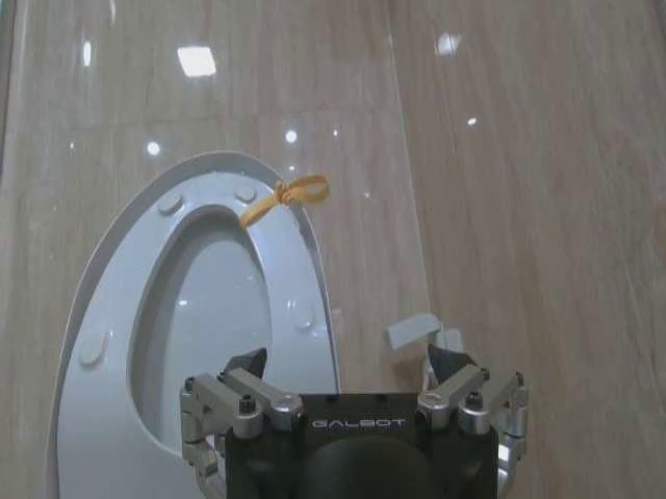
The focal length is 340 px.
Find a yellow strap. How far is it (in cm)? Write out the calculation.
Location: (297, 191)
Endpoints: (245, 210), (326, 181)
Size in the image = sqrt((326 - 245)^2 + (210 - 181)^2) = 86 px
True size ≈ 14.3 cm
Distance = focal length * true size / size in the image = 340 * 14.3 / 86 = 56.5 cm
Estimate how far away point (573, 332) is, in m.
0.389
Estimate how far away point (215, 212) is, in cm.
58.2
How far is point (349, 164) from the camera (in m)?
0.910
